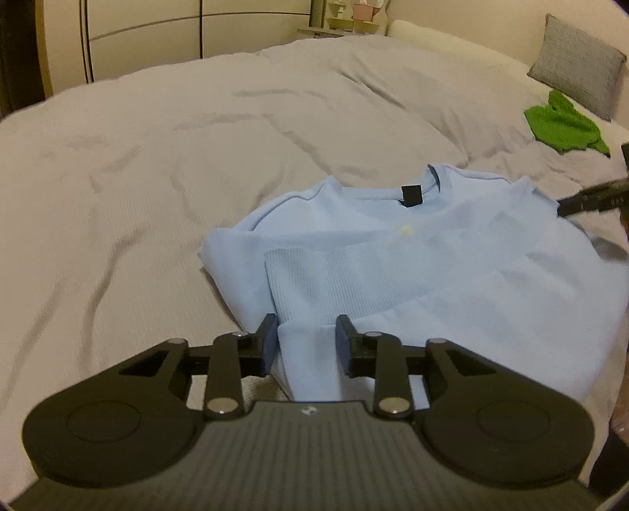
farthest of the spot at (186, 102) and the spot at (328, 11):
The spot at (328, 11)
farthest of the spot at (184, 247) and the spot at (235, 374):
The spot at (184, 247)
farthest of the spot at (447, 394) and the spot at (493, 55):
The spot at (493, 55)
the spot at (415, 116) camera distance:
0.54 m
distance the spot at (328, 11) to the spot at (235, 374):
2.48 m
